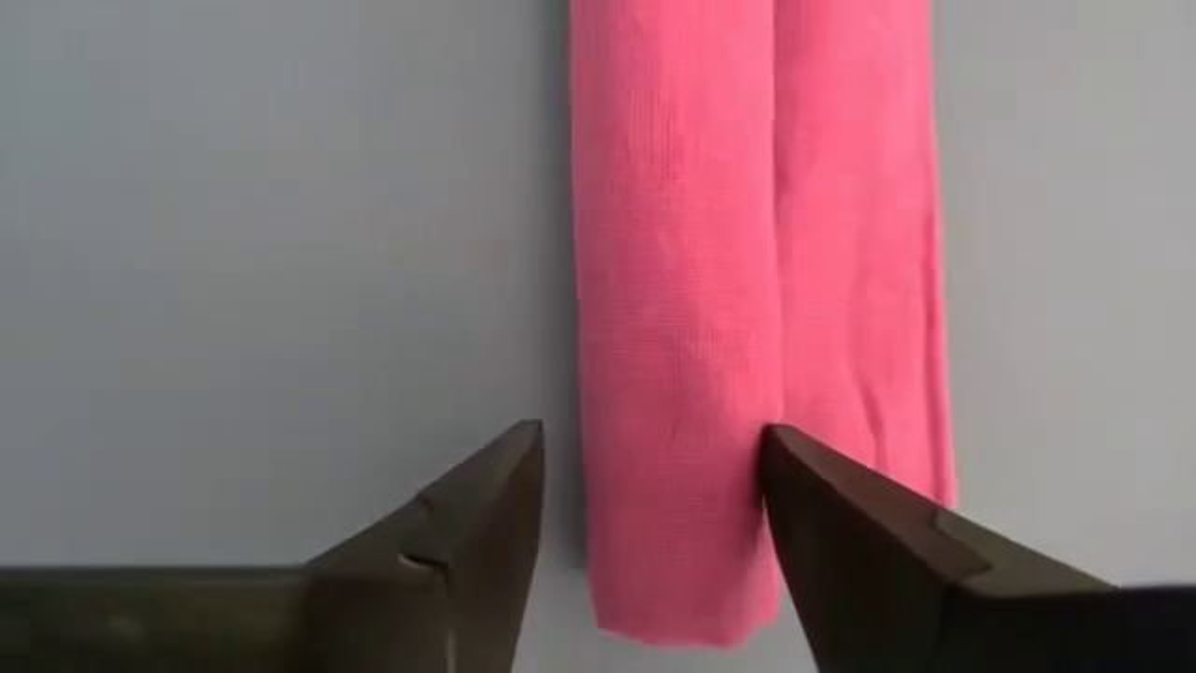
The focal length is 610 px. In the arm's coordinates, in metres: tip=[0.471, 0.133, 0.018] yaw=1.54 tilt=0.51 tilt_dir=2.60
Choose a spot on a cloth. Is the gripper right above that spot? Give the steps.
Cloth: at (757, 189)
Spot straight below the gripper: (659, 442)
Error right in the image: about 0.018 m
Error up in the image: about 0.046 m
Image right, in the arm's axes = (cos(yaw), sin(yaw)) = (cos(1.54), sin(1.54)) = (0.031, 1.000)
Image up, in the arm's axes = (-sin(yaw), cos(yaw)) = (-1.000, 0.031)
Move = error right * image right + error up * image up = 0.018 * (0.031, 1.000) + 0.046 * (-1.000, 0.031) = (-0.045, 0.019) m
Target = tip + move = (0.471, 0.133) + (-0.045, 0.019) = (0.426, 0.152) m
Length of the move = sqrt((-0.045)^2 + 0.019^2) = 0.049 m
Lined up (within 0.02 m)? 0.049 >= 0.02, so no
